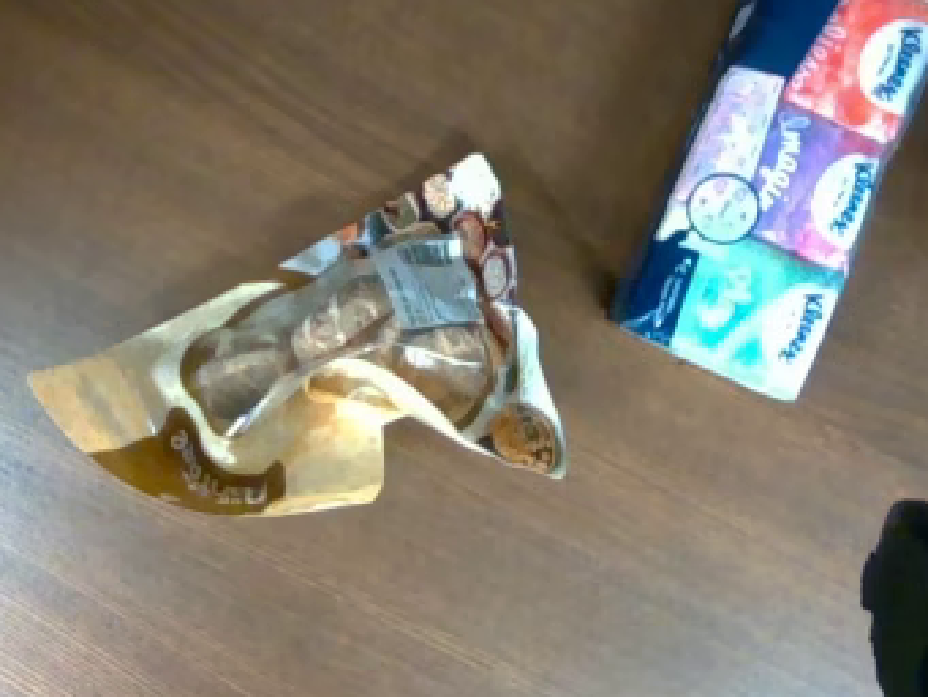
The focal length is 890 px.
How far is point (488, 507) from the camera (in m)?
0.398
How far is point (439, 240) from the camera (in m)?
0.385
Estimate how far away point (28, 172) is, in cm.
40.9
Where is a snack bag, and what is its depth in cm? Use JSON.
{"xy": [235, 407], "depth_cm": 36.0}
